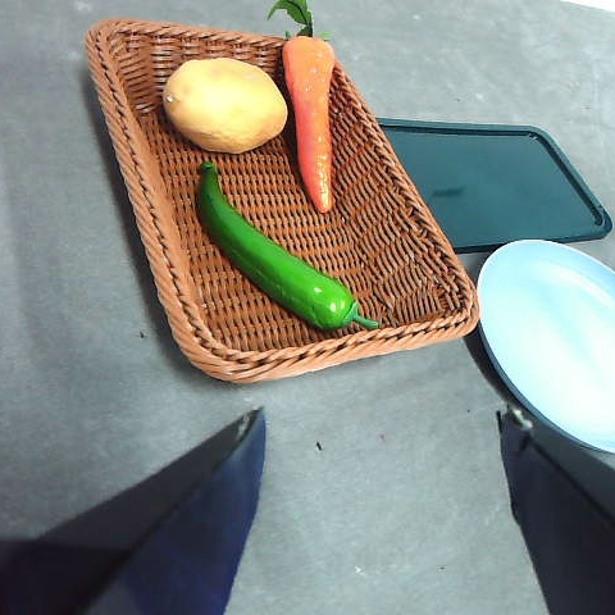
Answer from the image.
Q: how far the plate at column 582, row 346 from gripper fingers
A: Approx. 402 millimetres.
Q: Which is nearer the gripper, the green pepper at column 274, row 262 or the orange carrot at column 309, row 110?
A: The green pepper.
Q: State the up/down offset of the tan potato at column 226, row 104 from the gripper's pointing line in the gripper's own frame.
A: Up: 62 millimetres.
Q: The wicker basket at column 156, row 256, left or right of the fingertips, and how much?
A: Left: 123 millimetres.
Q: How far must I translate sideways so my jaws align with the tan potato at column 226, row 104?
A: Left: 108 millimetres.
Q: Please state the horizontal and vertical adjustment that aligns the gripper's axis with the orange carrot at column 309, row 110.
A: Left: 57 millimetres / up: 57 millimetres.
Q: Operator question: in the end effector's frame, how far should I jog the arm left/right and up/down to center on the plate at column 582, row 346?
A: Right: 165 millimetres / down: 131 millimetres.
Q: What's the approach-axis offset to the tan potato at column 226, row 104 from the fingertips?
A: Approx. 311 millimetres.
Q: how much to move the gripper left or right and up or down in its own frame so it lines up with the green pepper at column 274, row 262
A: Left: 69 millimetres / down: 27 millimetres.
